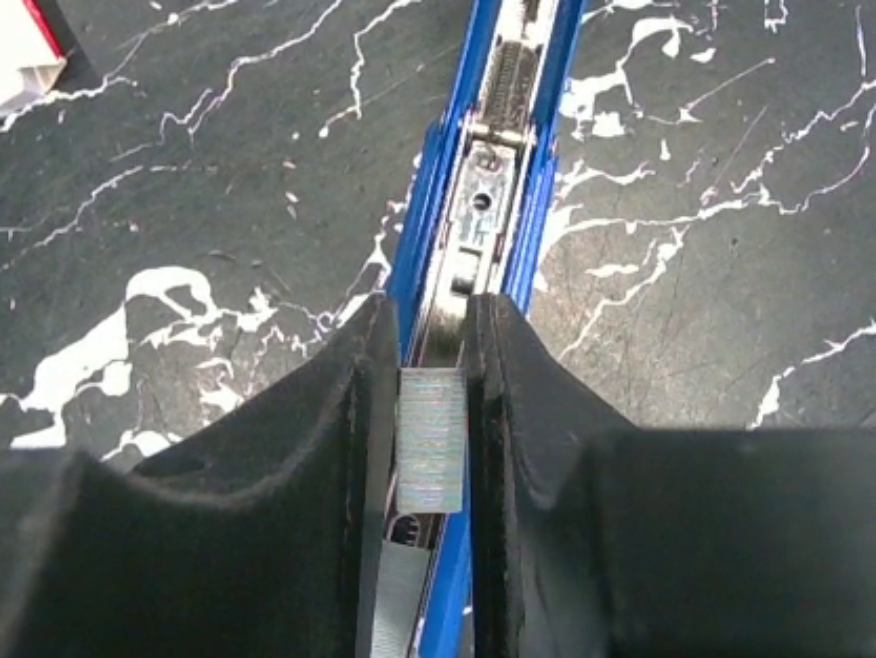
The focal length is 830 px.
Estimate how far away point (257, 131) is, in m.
0.203
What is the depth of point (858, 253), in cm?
20.4
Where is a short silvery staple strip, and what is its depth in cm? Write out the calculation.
Pixel: (431, 440)
Opposite edges: (427, 513), (435, 368)
Span in the image = sqrt((435 - 427)**2 + (513 - 368)**2) = 145 px
Actual span ~ 2.7 cm
Depth = focal length * actual span / span in the image = 830 * 2.7 / 145 = 15.5 cm
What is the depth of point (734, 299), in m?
0.202
